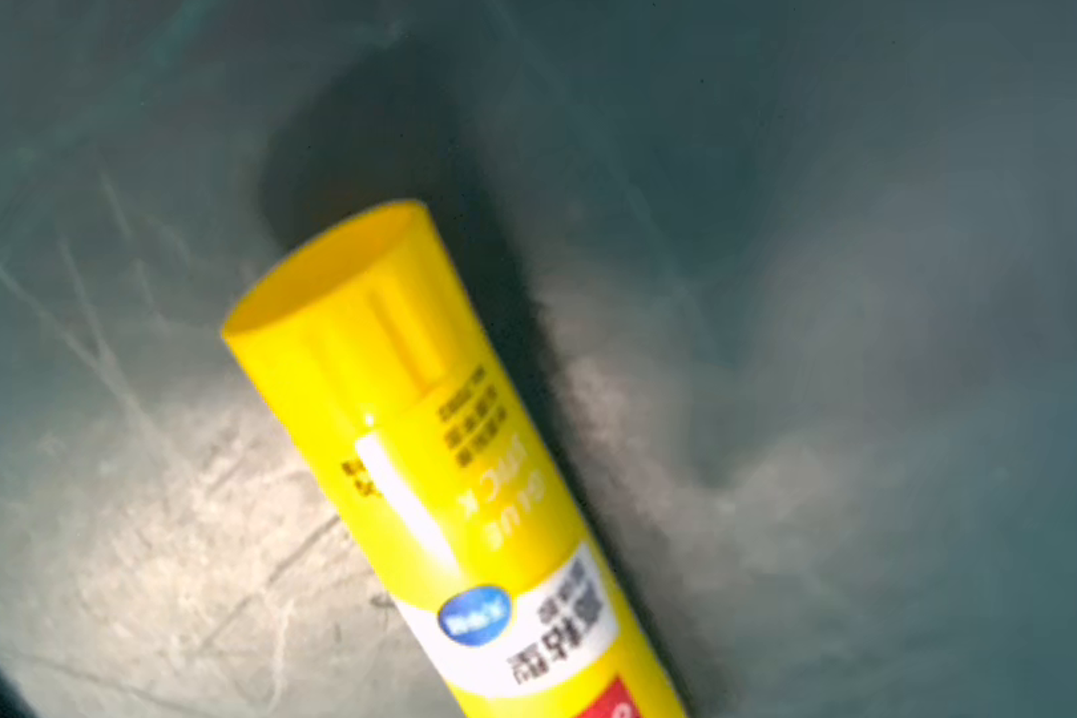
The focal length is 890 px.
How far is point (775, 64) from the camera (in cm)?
10.8
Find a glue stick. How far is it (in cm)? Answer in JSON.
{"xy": [353, 334], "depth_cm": 9.2}
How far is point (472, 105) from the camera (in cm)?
11.1
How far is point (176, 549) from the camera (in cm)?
13.9
